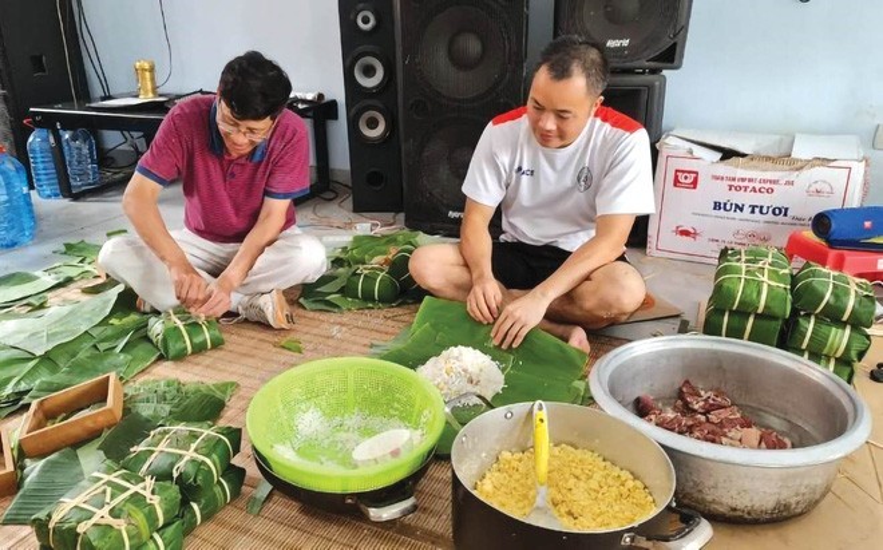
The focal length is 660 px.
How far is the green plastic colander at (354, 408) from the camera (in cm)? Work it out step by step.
Edges: (245, 425), (445, 425)
Real size ~ 36.6 cm
Apparent size = 445 - 245 = 200 px
Distance = focal length * real size / apparent size = 660 * 36.6 / 200 = 120.8 cm
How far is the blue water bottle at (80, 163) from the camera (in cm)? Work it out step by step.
Edges: (76, 129), (85, 189)
Real size ~ 32.7 cm
Apparent size = sqrt((85 - 76)**2 + (189 - 129)**2) = 61 px
Distance = focal length * real size / apparent size = 660 * 32.7 / 61 = 353.8 cm
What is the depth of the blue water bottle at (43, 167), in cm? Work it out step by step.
Edges: (36, 127), (48, 199)
Real size ~ 37.0 cm
Apparent size = sqrt((48 - 36)**2 + (199 - 127)**2) = 73 px
Distance = focal length * real size / apparent size = 660 * 37.0 / 73 = 334.5 cm
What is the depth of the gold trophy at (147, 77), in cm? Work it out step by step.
Edges: (143, 59), (148, 99)
Real size ~ 19.9 cm
Apparent size = sqrt((148 - 143)**2 + (99 - 59)**2) = 40 px
Distance = focal length * real size / apparent size = 660 * 19.9 / 40 = 328.3 cm
